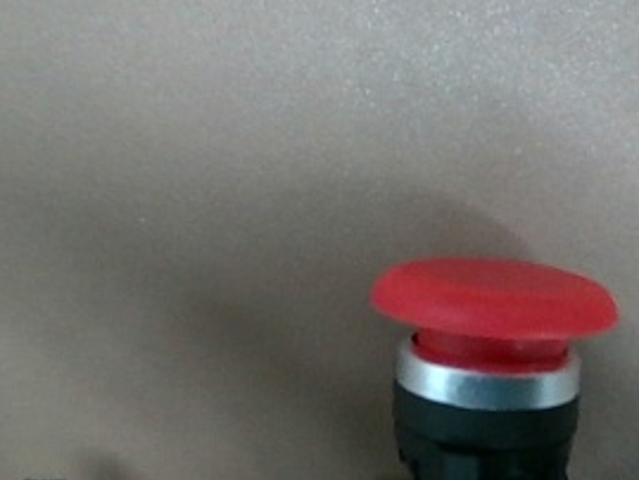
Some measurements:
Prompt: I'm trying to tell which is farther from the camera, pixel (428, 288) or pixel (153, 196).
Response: Pixel (153, 196).

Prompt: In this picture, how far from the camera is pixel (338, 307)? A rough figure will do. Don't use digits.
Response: Seventeen centimetres.

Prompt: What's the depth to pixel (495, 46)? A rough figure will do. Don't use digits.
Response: Sixteen centimetres.

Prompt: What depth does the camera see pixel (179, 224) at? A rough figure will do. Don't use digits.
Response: Seventeen centimetres.

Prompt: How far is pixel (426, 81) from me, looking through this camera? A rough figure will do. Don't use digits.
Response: Sixteen centimetres.

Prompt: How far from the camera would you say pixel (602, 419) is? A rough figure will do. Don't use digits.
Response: Seventeen centimetres.

